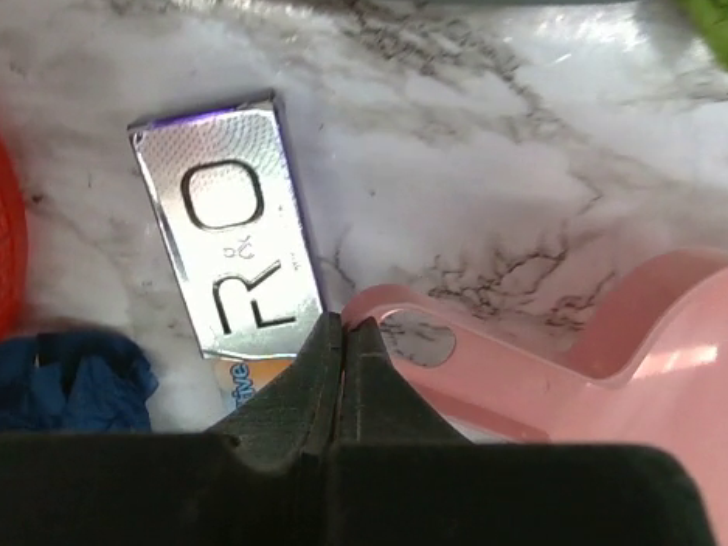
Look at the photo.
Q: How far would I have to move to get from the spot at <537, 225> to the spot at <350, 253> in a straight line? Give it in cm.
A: ~7.8 centimetres.
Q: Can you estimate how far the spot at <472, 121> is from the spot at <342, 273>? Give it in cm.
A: ~8.0 centimetres.
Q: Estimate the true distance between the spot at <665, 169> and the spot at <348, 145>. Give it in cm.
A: ~12.8 centimetres.
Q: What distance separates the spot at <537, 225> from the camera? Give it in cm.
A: ~24.8 centimetres.
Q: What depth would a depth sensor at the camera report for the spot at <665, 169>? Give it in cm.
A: ~24.1 centimetres.
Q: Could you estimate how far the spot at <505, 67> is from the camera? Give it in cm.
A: ~22.5 centimetres.
